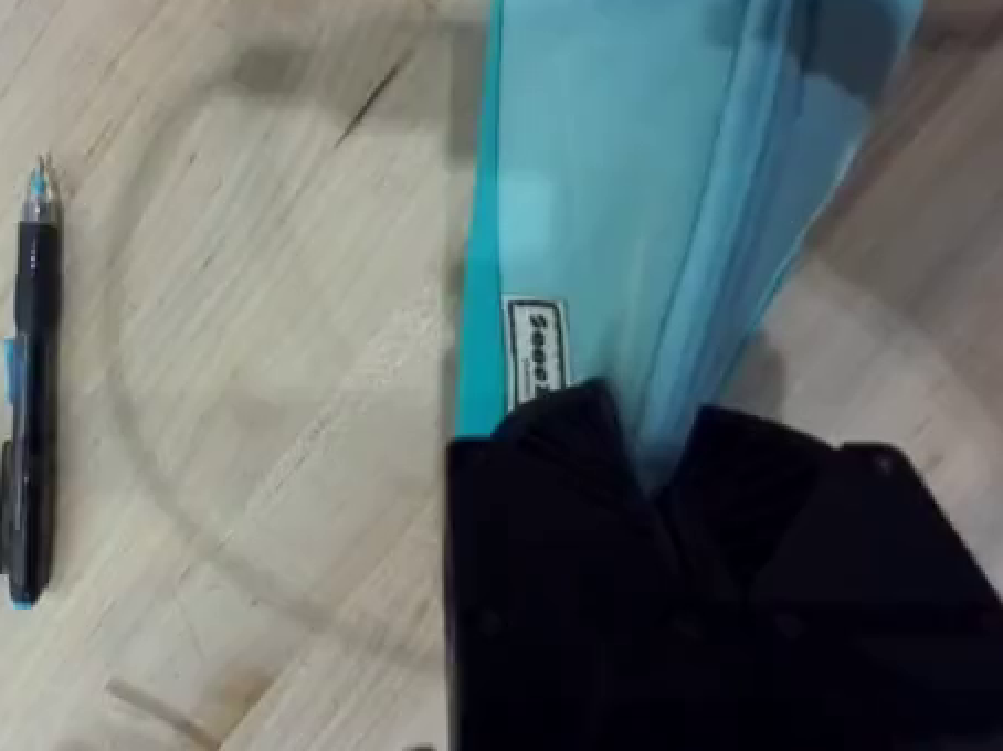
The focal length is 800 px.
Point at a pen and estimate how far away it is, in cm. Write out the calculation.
Location: (27, 451)
Edges: (22, 606), (38, 160)
Size in pixels = √((38 - 22)² + (606 - 160)²) = 446 px
Physical size ≈ 14.6 cm
Distance from the camera = focal length · physical size / size in pixels = 800 · 14.6 / 446 = 26.2 cm
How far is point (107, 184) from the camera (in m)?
0.254
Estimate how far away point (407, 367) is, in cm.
26.0
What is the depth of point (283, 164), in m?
0.251
